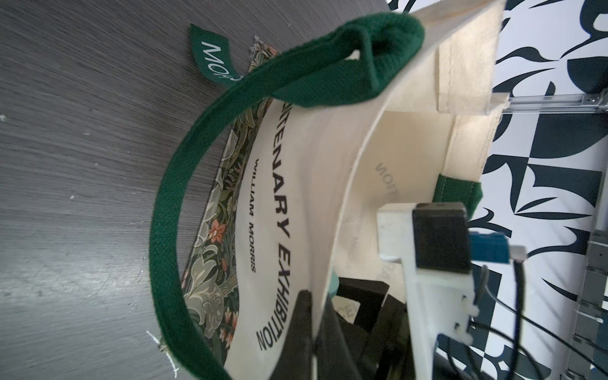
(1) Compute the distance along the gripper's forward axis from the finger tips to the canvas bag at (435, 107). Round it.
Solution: 11 cm
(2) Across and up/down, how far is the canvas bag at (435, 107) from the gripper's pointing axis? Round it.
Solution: 10 cm right and 6 cm up
